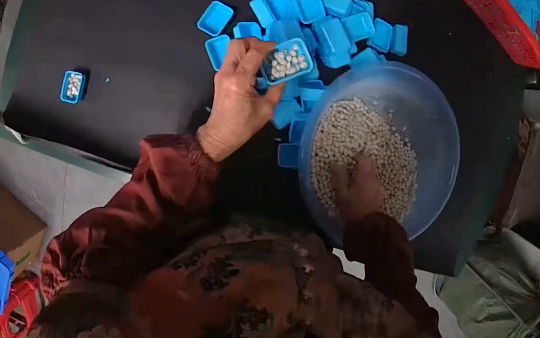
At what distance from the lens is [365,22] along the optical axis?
43.8 cm

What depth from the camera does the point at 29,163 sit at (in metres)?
1.088

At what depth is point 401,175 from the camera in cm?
53.5

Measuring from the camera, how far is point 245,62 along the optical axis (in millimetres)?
281

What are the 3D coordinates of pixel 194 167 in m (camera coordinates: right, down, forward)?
(-0.075, -0.001, 0.290)

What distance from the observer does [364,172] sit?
1.487ft

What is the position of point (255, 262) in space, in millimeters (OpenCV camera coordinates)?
(-11, 78, 240)

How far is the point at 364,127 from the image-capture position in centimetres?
50.5

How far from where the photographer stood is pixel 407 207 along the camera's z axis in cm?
52.7

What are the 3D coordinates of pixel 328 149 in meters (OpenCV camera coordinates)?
(0.097, -0.032, 0.479)

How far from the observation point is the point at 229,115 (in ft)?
0.951

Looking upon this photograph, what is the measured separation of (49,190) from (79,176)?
23.0 cm

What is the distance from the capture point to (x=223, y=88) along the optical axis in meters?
0.283
